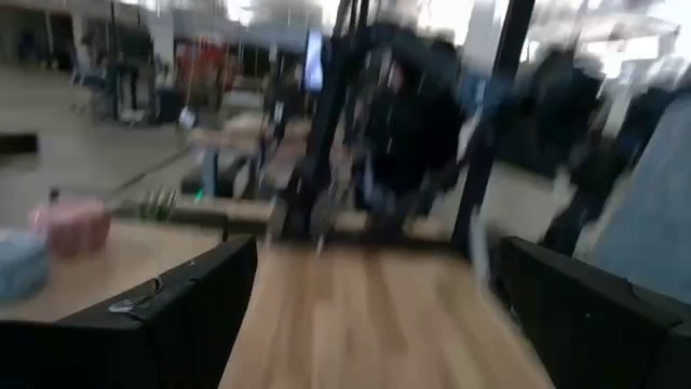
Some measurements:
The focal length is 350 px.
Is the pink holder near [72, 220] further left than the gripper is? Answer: Yes.
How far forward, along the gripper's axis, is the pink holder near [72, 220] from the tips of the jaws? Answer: 20 cm.
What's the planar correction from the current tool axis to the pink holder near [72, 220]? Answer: Left: 27 cm / down: 8 cm.
